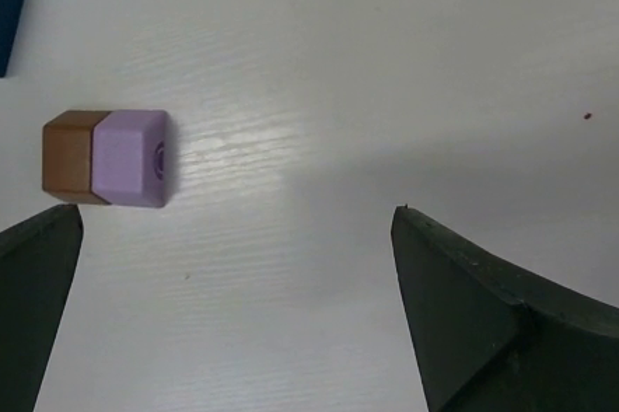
<question>Starting from the middle of the photo, should the arm slide left or right to avoid the brown block near [69, 132]?
a) left
b) right</question>
<answer>b) right</answer>
<question>Would swinging the camera right bring the lavender block near [128, 139] closer to the middle of the image?
a) yes
b) no</question>
<answer>b) no</answer>
